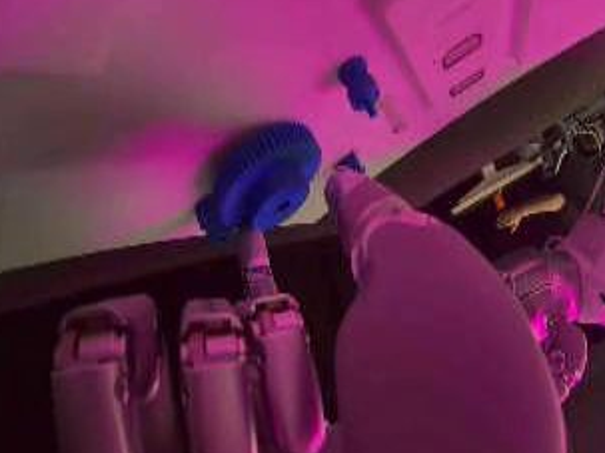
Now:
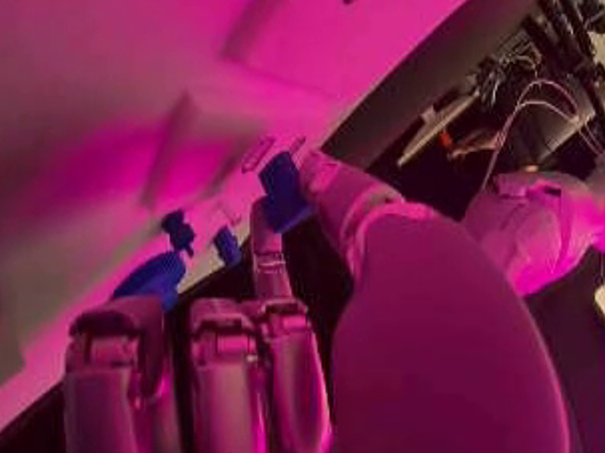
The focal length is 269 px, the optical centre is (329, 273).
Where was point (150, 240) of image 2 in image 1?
[318, 83]
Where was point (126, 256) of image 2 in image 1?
[290, 77]
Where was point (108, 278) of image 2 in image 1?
[251, 96]
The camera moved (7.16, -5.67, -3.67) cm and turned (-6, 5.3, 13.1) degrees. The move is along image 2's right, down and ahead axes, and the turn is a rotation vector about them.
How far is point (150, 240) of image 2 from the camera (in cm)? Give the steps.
Same point in image 1: (318, 83)
Lens distortion: too large to triangulate
Estimated depth ≈ 13.2 cm
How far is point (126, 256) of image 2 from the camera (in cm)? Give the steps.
Same point in image 1: (290, 77)
Lens distortion: too large to triangulate
Estimated depth ≈ 12.1 cm
